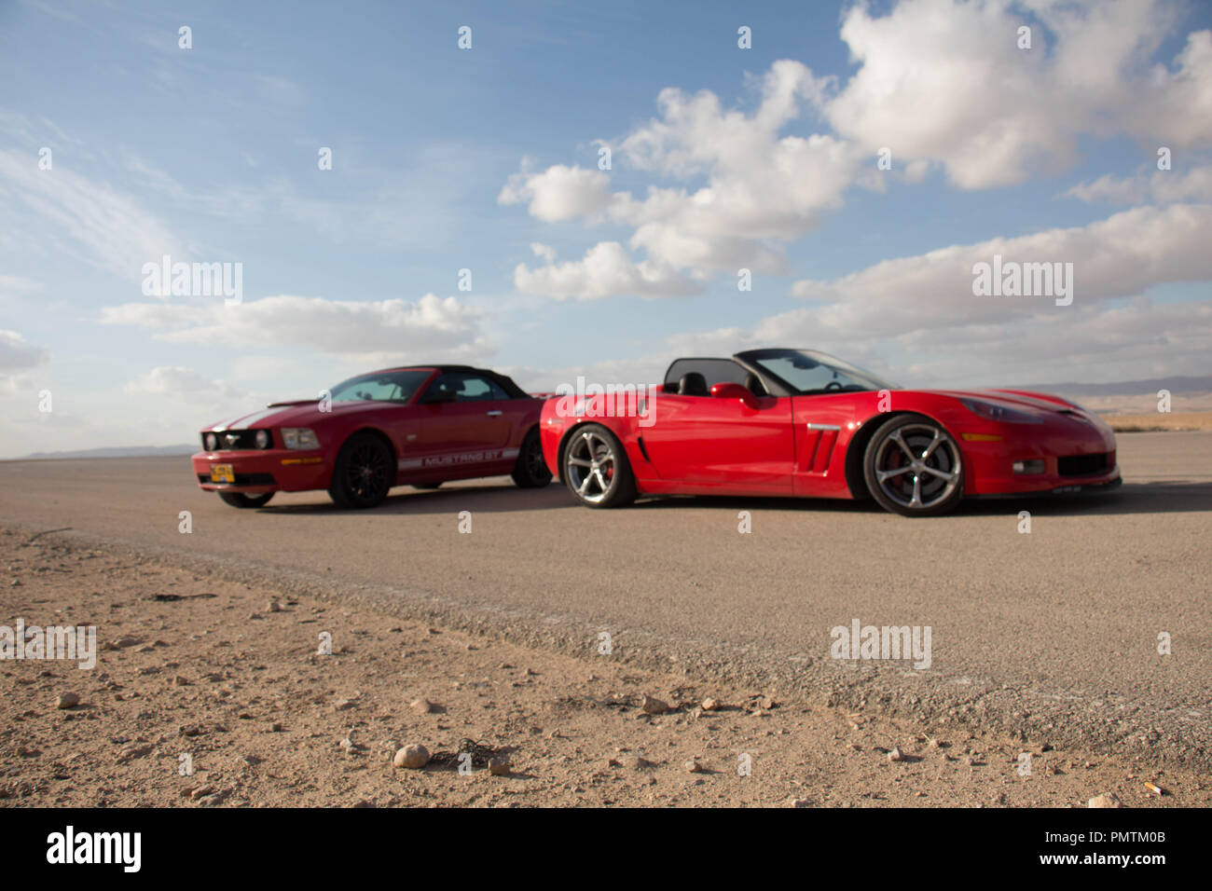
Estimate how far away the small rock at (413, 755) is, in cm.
235.9
